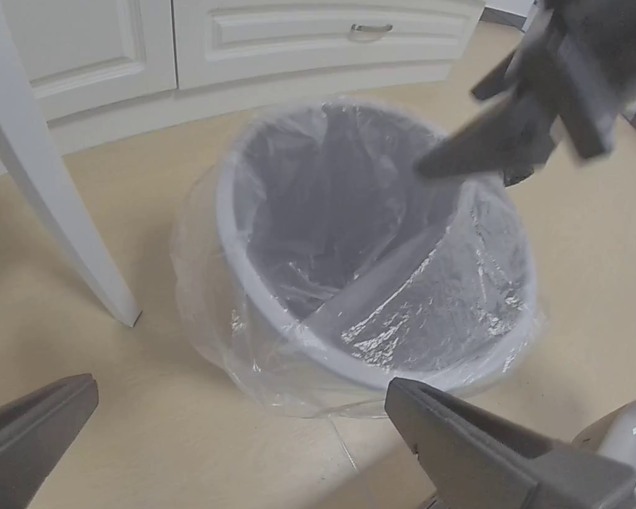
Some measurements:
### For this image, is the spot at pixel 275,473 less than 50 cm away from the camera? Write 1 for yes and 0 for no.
1

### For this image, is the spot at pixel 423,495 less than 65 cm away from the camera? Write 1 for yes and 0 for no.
1

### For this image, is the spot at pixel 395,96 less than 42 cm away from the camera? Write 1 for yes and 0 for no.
0

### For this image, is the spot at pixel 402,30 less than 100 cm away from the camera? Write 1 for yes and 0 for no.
1

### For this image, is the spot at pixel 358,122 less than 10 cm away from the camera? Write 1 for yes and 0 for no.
0

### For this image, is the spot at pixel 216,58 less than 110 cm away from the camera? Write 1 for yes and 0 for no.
1

